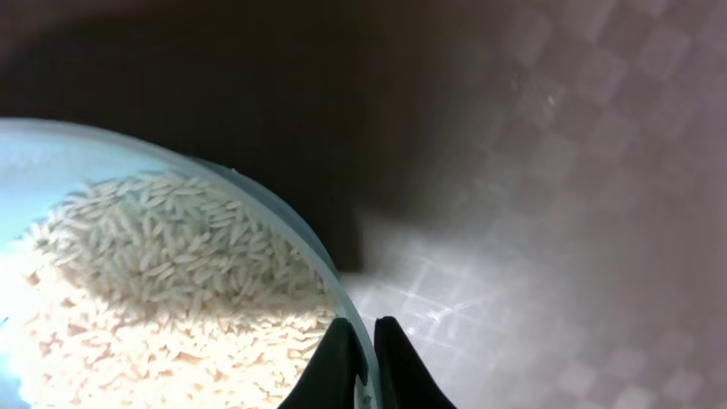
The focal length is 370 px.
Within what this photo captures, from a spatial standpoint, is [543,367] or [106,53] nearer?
[106,53]

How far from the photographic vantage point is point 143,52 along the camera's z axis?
0.320 ft

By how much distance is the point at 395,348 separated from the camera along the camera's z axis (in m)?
0.074

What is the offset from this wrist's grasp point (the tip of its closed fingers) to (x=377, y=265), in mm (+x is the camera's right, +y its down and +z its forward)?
(4, -15, 20)

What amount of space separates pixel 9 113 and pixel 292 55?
0.263 feet

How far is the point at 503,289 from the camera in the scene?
0.118 metres

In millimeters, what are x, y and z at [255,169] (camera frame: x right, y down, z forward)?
(-32, -10, 106)

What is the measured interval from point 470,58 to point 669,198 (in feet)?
0.247

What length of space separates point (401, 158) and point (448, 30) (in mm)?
36

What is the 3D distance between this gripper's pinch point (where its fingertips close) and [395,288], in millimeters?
26

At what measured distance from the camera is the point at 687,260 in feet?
0.384

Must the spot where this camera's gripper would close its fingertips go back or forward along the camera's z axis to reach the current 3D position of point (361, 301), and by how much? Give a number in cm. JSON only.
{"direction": "forward", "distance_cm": 2.3}

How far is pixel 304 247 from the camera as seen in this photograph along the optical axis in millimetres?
106

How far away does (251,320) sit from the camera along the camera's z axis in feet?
0.355

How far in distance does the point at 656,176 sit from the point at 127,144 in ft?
0.498

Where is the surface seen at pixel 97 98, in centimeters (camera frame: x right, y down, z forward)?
(-7.4, -3.0, 10.0)

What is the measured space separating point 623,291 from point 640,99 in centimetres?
6.1

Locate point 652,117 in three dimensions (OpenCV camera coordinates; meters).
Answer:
(0.082, -0.025, 0.105)

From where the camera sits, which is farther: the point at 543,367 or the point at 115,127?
the point at 543,367

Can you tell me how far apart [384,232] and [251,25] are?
0.223ft

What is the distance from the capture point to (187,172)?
99 mm

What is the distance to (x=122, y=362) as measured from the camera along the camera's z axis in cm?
10.7

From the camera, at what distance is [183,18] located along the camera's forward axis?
96 mm

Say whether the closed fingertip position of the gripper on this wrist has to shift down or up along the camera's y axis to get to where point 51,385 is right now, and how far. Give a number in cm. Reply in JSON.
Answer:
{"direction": "down", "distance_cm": 2.0}
